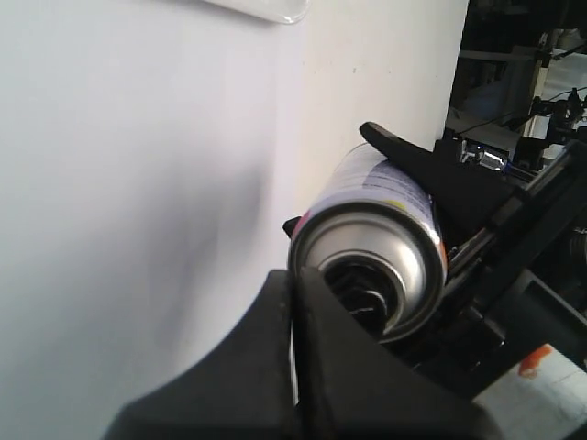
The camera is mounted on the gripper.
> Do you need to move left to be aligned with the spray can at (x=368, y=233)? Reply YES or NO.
NO
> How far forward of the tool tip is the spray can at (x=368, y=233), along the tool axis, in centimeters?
3.9 cm
